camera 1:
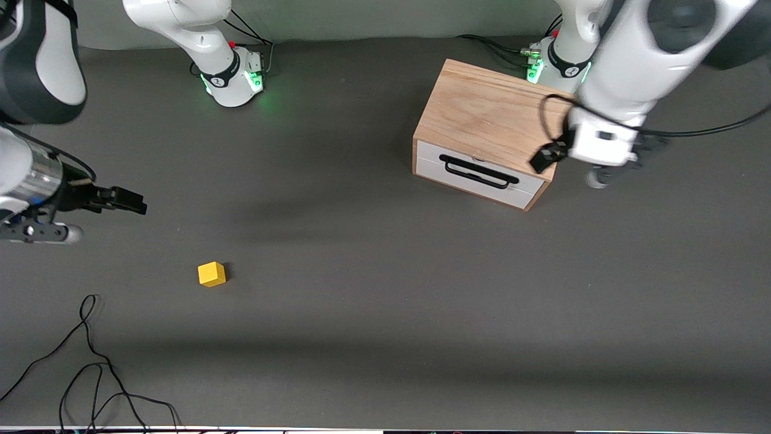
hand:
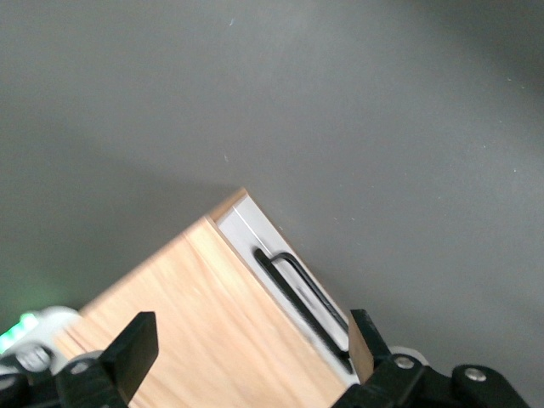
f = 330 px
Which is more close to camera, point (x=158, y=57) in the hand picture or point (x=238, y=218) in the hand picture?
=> Point (x=238, y=218) in the hand picture
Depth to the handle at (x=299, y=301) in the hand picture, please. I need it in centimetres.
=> ~40.1 cm
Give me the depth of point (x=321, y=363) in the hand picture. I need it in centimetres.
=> ~36.3 cm
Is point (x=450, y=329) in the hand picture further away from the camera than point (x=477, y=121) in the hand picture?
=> Yes
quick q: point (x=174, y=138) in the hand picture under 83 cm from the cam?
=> Yes
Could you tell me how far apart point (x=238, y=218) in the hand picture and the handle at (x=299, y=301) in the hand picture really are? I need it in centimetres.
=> ~12.9 cm
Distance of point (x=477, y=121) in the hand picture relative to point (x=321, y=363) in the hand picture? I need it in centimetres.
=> ~41.2 cm
